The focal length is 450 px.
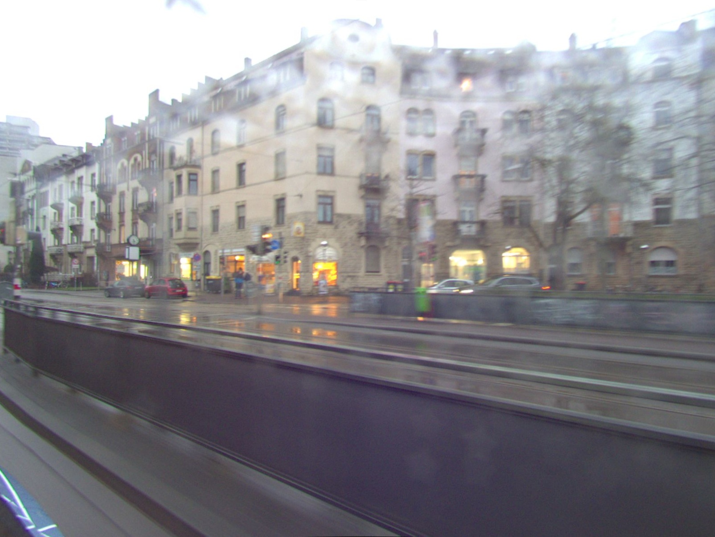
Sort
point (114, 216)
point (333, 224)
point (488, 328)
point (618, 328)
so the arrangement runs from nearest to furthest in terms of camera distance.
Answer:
1. point (618, 328)
2. point (488, 328)
3. point (333, 224)
4. point (114, 216)

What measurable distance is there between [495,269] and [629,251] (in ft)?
31.3

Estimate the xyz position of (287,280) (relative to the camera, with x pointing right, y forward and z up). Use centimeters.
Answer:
(-510, 3278, -87)

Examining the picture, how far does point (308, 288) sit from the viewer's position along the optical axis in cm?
3167

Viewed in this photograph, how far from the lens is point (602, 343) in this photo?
867 cm

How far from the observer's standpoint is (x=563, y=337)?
965 cm

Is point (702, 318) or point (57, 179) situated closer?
point (702, 318)

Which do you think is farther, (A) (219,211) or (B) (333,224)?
(A) (219,211)

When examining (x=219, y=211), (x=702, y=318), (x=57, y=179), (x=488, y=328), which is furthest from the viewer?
(x=57, y=179)

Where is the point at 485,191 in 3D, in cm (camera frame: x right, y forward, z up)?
(998, 3450, 578)

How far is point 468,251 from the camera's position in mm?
35541

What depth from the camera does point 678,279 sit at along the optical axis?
3161 cm

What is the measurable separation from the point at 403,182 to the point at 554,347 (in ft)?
85.8

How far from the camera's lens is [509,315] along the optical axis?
11.7 metres

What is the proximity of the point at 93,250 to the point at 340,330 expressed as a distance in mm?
55400

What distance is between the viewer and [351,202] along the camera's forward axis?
32956 millimetres

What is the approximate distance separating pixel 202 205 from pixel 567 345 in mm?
37368

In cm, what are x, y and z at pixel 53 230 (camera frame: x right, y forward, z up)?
(-4399, 6526, 533)

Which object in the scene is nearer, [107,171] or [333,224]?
[333,224]

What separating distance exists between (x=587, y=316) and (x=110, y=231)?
184 feet

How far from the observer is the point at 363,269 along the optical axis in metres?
33.1

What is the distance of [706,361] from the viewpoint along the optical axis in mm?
7320

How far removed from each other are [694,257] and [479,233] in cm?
1497
